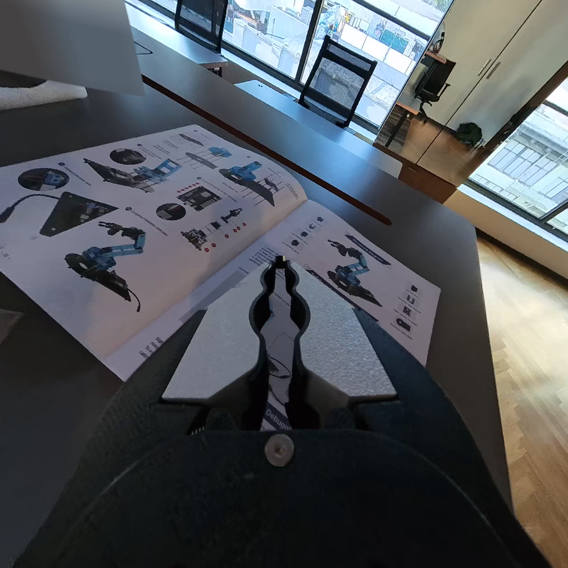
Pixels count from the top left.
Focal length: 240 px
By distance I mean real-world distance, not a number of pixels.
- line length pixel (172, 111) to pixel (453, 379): 49.9 cm
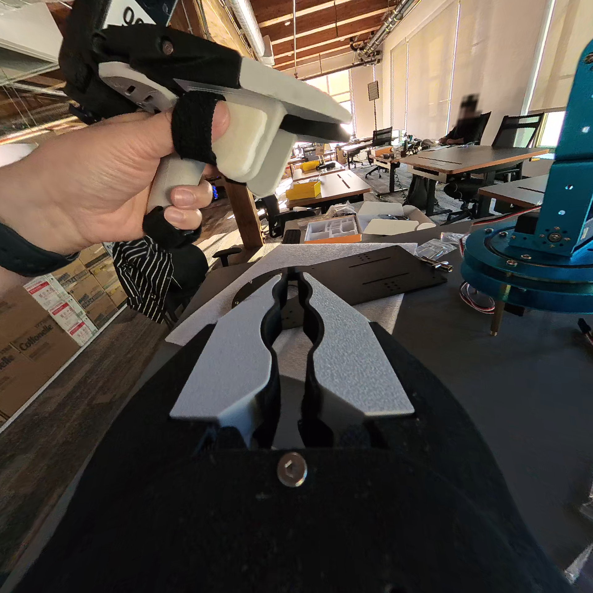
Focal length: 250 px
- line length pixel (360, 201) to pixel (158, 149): 245.4 cm
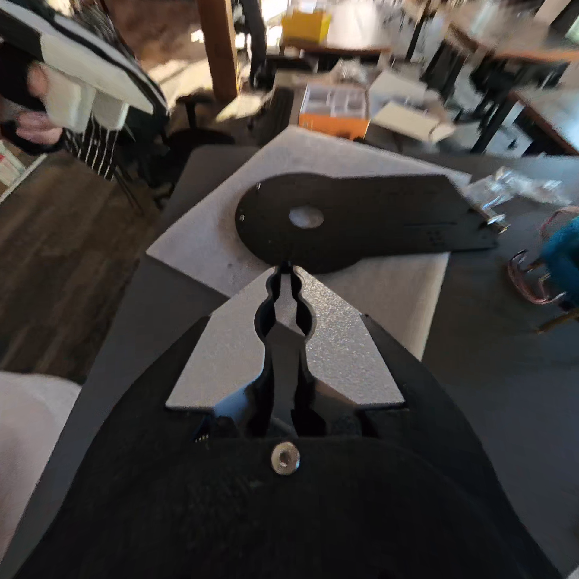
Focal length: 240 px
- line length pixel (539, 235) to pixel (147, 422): 39.8 cm
